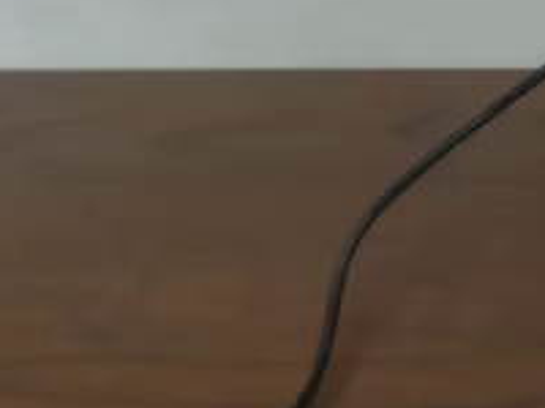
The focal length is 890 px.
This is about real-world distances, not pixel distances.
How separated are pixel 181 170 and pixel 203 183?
23 mm

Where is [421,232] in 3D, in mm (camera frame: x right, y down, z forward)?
(75, 14, 439)

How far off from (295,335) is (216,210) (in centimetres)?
11.4

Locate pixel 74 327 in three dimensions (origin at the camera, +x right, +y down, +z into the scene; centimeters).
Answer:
(-8.1, 5.3, 40.3)

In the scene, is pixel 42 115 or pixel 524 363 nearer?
pixel 524 363

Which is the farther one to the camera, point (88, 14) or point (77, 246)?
point (88, 14)

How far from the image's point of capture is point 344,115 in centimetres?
56.0

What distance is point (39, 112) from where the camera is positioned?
595 millimetres

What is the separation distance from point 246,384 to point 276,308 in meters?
0.049

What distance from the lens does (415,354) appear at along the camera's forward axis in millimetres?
361

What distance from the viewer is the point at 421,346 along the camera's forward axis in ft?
1.199

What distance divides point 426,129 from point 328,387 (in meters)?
0.231

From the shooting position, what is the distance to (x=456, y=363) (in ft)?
1.163

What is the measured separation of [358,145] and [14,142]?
0.202 metres

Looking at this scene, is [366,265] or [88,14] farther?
[88,14]

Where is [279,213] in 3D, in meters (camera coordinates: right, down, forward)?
(0.006, 0.005, 0.467)

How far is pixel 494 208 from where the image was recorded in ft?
1.484

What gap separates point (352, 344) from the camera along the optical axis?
0.373 metres

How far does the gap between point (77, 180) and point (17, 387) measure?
16.3 centimetres

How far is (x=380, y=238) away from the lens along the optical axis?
438 mm

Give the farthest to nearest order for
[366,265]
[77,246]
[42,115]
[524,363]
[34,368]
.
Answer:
[42,115], [77,246], [366,265], [34,368], [524,363]

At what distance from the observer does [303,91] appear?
23.50 inches

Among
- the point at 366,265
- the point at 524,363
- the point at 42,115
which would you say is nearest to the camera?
the point at 524,363
